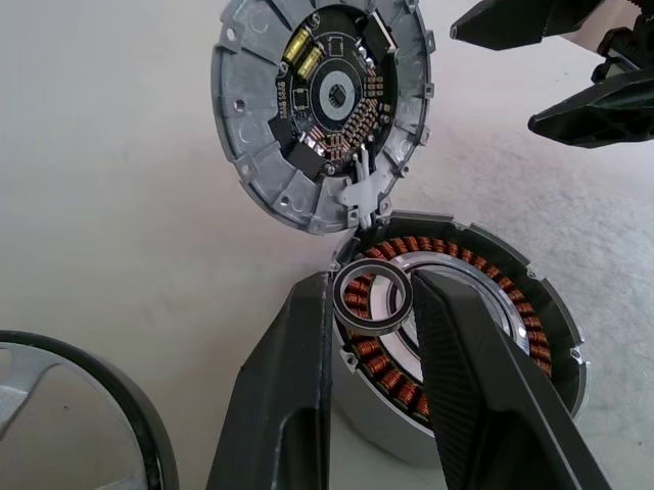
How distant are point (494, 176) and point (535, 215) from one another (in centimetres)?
3.4

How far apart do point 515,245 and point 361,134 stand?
0.369ft

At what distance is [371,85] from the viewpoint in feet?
0.429

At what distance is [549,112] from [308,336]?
12.9 cm

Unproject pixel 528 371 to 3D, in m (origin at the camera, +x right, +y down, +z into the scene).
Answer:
(0.031, 0.019, 0.062)

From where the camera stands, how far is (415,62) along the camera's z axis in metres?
0.134

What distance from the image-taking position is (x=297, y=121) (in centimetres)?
11.7

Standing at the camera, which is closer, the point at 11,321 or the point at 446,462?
the point at 446,462

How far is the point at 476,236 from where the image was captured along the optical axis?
157 millimetres

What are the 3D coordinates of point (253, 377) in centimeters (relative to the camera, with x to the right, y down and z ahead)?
(-1.2, 2.1, 6.4)

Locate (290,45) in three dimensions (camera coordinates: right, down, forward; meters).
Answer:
(-0.010, -0.054, 0.107)

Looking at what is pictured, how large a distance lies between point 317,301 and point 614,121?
12.5 centimetres

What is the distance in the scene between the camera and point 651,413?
151 millimetres

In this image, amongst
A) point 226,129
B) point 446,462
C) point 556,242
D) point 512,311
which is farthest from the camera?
point 556,242

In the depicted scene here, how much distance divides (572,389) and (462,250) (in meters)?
0.059

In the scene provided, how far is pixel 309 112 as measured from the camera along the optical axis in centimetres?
11.9

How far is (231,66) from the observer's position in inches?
3.87

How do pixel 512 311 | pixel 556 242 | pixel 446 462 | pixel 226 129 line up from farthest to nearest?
pixel 556 242, pixel 512 311, pixel 226 129, pixel 446 462

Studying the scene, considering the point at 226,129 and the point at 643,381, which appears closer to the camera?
the point at 226,129

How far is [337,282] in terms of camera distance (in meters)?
0.110

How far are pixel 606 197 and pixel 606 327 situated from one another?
10.9 cm

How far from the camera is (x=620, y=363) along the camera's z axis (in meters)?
0.164
